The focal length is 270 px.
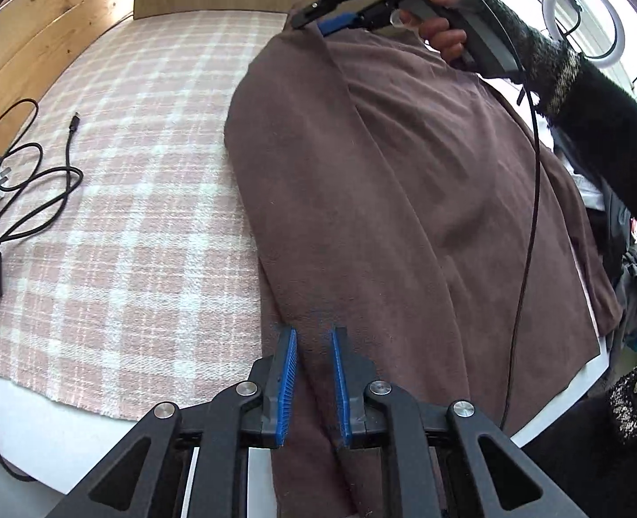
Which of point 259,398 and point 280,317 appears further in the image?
point 280,317

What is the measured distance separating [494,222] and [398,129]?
0.133m

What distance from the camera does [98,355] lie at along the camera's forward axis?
0.391ft

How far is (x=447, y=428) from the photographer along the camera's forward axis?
60 mm

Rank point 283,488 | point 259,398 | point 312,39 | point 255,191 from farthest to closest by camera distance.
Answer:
point 312,39 → point 255,191 → point 283,488 → point 259,398

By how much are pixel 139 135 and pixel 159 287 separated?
13.2 cm

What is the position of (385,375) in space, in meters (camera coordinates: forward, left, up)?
(0.134, -0.036, -0.063)

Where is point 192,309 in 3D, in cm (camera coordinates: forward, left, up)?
(14.7, 7.5, -3.0)

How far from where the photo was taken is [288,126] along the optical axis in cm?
17.7

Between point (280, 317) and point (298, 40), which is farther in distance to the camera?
point (298, 40)

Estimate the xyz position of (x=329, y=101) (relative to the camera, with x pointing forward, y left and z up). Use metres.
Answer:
(0.197, -0.009, 0.129)

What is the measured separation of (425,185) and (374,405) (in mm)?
197

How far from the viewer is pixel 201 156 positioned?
0.589 feet

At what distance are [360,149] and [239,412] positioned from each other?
179mm

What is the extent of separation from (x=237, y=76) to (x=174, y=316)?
232 millimetres

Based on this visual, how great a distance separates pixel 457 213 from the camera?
21.3 cm

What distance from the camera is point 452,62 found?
186mm

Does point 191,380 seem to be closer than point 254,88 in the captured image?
Yes

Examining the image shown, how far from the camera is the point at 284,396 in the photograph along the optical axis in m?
0.078

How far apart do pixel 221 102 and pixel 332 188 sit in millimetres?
139

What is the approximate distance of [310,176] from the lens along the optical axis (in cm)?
16.3

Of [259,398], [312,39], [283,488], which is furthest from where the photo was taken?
[312,39]

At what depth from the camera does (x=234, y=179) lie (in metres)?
0.182
